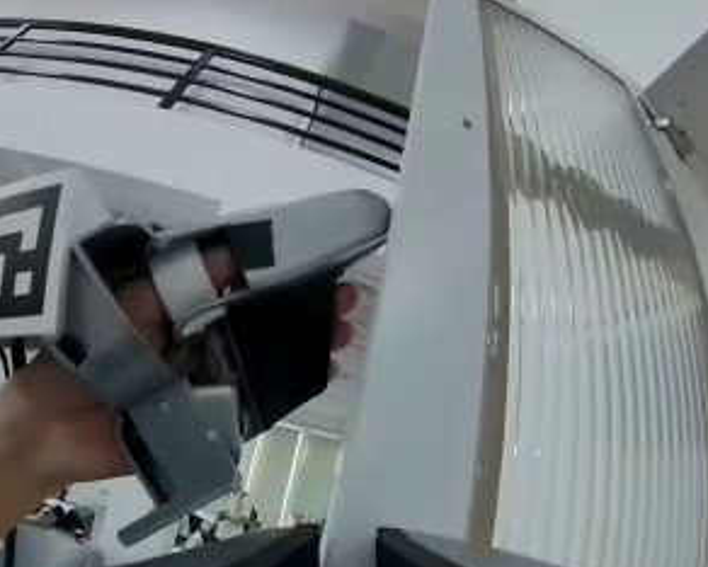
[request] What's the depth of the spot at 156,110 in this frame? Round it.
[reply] ~64in
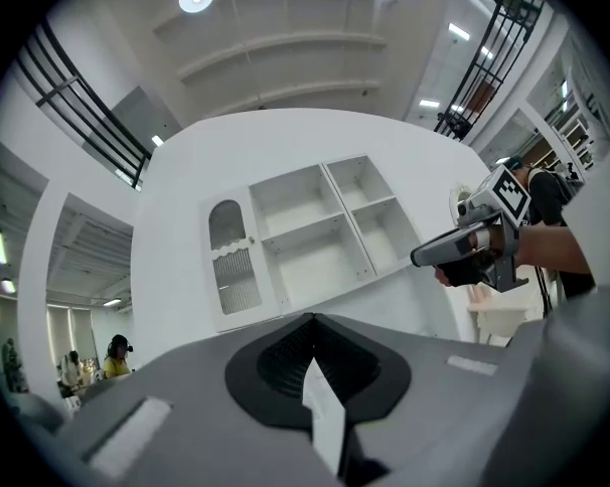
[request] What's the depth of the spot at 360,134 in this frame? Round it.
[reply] ~44in
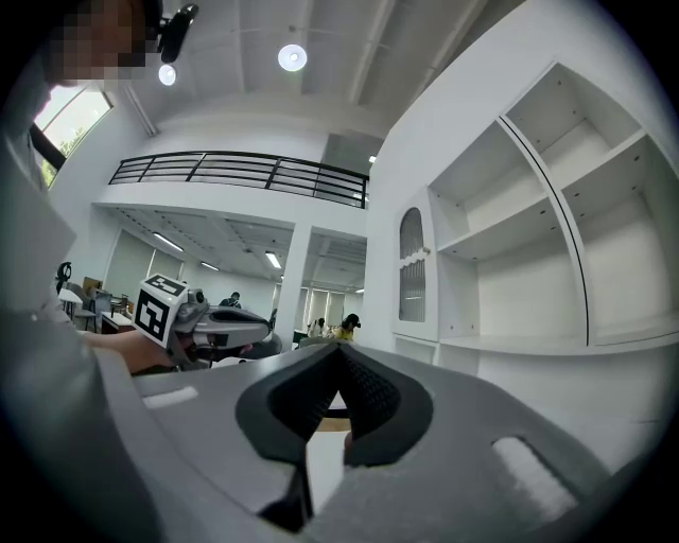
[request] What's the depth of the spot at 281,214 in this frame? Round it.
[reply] ~76in
